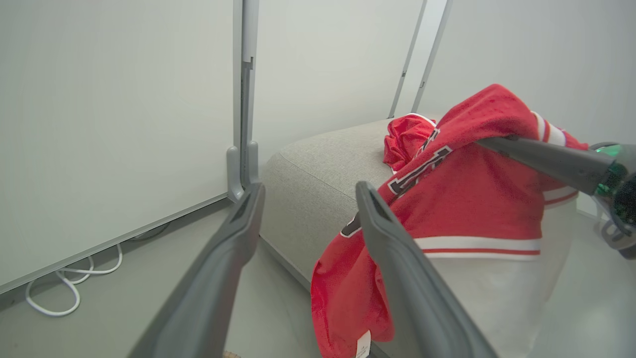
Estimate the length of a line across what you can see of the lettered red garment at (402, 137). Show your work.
Actual size ≈ 11.0 cm
Edge pixels: (385, 162), (419, 115)
Size in the image = √((419 − 385)² + (162 − 115)²) = 58 px
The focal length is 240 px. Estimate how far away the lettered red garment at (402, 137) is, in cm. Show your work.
Distance from the camera = focal length × actual size ÷ size in the image = 240 × 11.0 ÷ 58 = 45.5 cm
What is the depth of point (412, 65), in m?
1.353
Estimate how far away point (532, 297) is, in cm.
17.4
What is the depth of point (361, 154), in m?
0.524
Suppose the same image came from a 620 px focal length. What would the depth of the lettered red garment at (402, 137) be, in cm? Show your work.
Distance from the camera = focal length × actual size ÷ size in the image = 620 × 11.0 ÷ 58 = 117.6 cm
